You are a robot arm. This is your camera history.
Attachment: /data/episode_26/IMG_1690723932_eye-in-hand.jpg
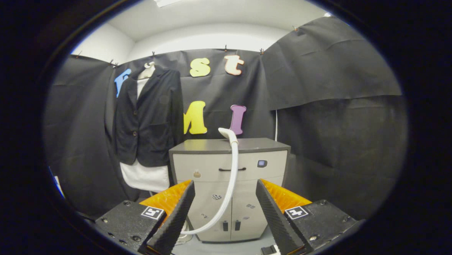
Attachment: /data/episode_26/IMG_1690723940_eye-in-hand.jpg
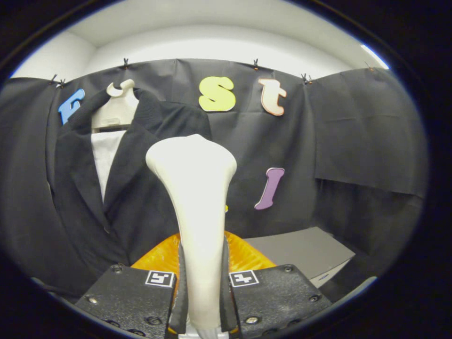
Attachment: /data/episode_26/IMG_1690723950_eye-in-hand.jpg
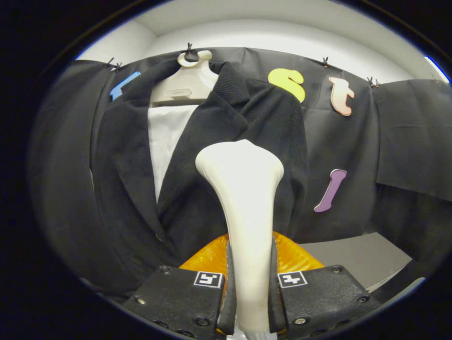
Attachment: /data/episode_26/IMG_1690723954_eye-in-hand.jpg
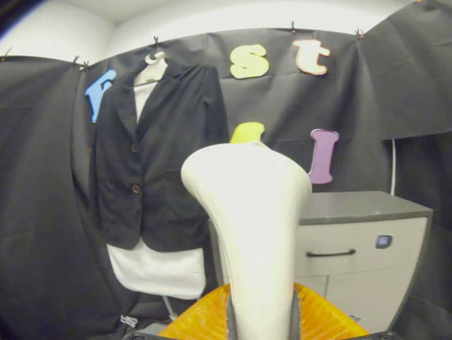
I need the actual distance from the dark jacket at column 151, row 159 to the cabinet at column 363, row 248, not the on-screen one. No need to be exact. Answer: 596mm
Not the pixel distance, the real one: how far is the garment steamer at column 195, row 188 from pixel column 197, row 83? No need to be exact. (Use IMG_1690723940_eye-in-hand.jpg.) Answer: 796mm
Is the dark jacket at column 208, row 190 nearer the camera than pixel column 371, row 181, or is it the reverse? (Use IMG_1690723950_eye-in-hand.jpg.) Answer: the dark jacket at column 208, row 190
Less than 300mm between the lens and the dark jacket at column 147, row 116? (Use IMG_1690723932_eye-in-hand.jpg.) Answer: no
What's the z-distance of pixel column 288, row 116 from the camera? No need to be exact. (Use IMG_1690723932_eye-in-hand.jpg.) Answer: 942mm
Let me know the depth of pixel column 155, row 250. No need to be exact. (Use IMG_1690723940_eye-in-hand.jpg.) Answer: 88mm
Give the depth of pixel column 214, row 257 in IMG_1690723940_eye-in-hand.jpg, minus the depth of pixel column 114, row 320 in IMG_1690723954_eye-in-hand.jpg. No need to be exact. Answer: -944mm
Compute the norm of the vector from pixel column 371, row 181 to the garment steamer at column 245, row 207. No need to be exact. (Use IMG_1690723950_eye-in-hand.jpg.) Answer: 966mm
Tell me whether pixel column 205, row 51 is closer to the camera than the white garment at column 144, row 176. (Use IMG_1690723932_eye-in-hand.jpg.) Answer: no
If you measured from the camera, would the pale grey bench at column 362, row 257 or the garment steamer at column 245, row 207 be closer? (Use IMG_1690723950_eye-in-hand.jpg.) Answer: the garment steamer
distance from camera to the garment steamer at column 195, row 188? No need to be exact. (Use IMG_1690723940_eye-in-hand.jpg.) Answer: 125mm
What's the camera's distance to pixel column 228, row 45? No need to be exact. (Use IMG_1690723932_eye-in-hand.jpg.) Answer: 1061mm
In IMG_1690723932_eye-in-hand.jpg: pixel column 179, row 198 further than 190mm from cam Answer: no
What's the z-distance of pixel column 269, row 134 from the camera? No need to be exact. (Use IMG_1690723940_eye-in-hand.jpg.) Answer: 814mm
